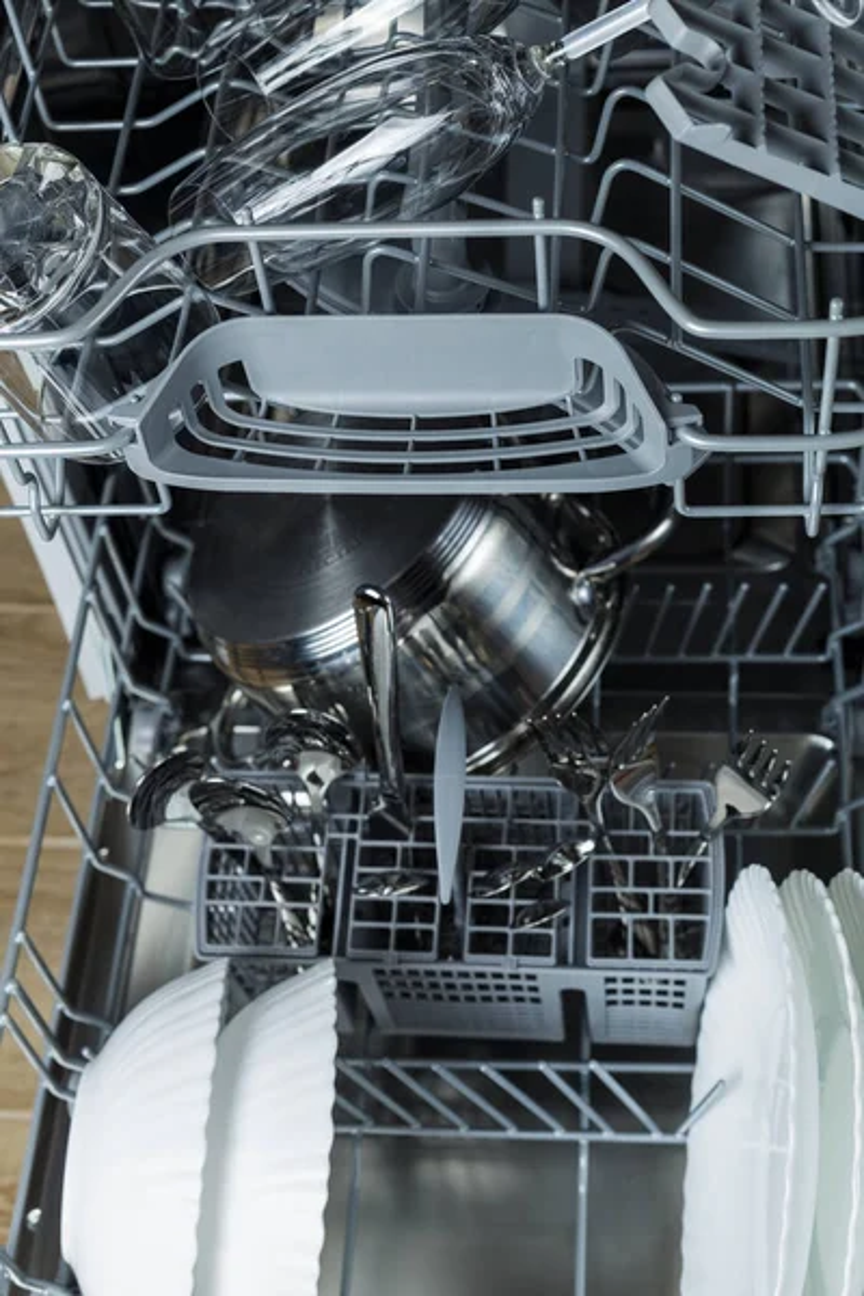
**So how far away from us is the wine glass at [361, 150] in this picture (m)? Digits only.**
0.974

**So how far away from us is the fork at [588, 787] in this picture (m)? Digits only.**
1.140

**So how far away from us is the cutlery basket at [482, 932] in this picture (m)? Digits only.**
1.138

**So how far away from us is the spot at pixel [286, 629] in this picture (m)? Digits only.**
1.157

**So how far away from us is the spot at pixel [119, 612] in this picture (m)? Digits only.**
1.288

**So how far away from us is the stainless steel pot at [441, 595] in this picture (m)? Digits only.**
1.148

